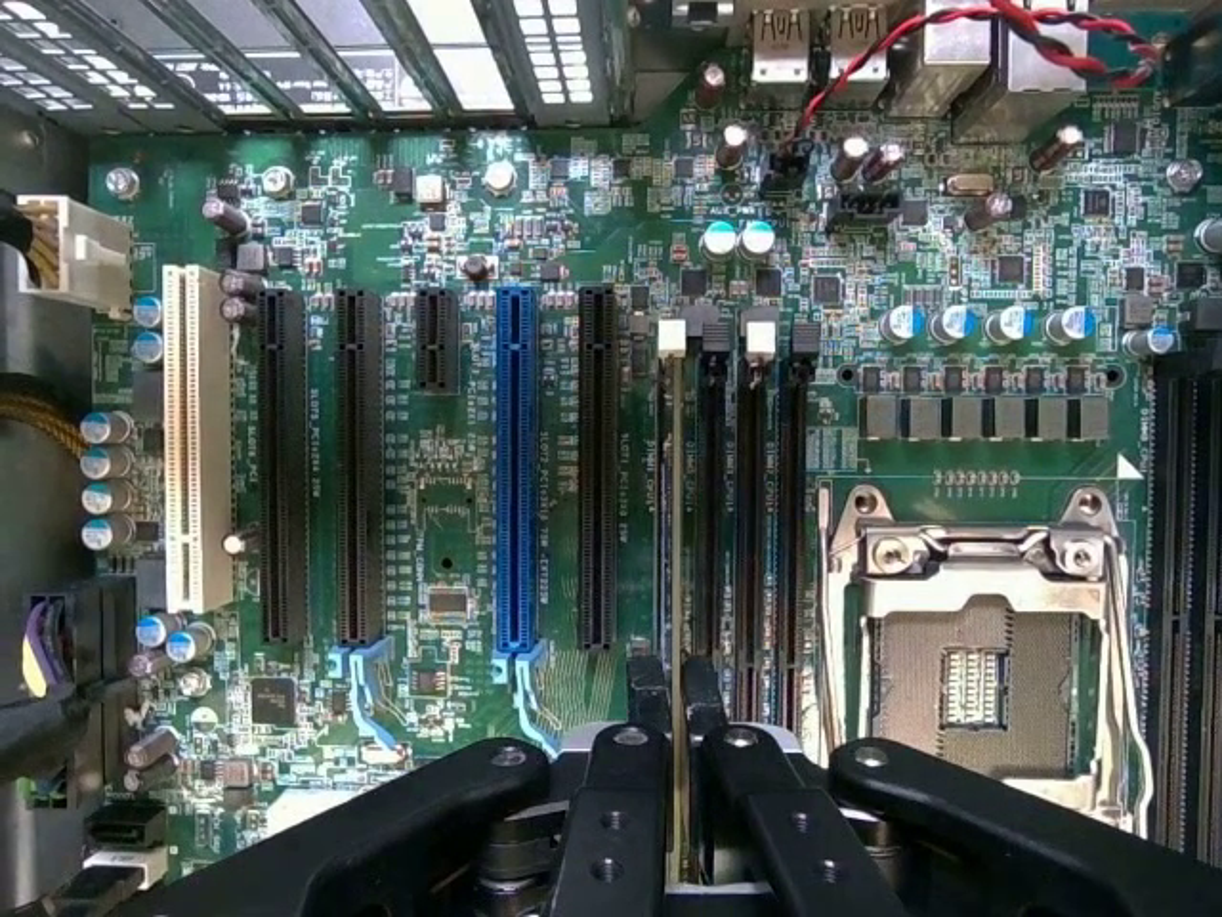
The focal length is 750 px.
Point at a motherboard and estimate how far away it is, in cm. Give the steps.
Position in the image: (506, 415)
Opposite edges: (95, 480), (1152, 432)
Size in the image = √((1152 − 95)² + (480 − 432)²) = 1058 px
True size ≈ 27.0 cm
Distance = focal length × true size / size in the image = 750 × 27.0 / 1058 = 19.1 cm
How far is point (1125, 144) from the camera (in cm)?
18.4
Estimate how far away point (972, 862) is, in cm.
8.9
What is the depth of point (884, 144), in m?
0.187
